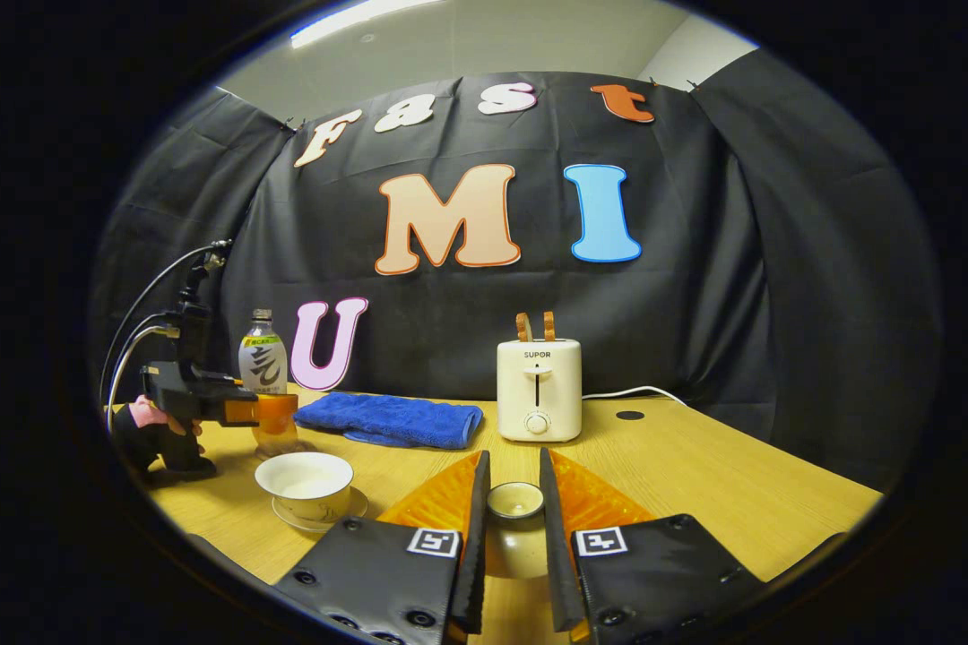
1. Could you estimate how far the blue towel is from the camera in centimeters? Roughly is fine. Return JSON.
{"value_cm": 42}
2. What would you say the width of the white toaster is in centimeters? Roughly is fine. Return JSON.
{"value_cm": 13}
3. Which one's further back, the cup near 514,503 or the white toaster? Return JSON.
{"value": "white toaster"}
